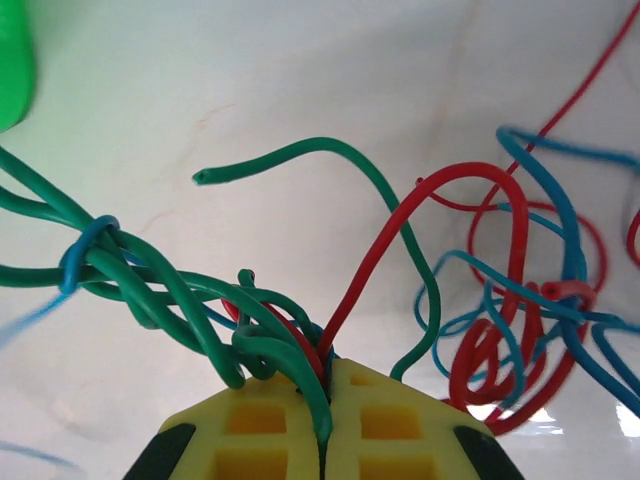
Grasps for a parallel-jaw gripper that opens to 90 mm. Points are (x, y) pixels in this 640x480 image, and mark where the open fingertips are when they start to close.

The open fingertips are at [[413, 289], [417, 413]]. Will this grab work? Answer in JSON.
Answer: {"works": false, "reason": "blocked"}

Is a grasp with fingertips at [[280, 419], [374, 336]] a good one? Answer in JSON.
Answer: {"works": false, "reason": "misses"}

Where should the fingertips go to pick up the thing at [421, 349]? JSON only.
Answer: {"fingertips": [[364, 387], [472, 315]]}

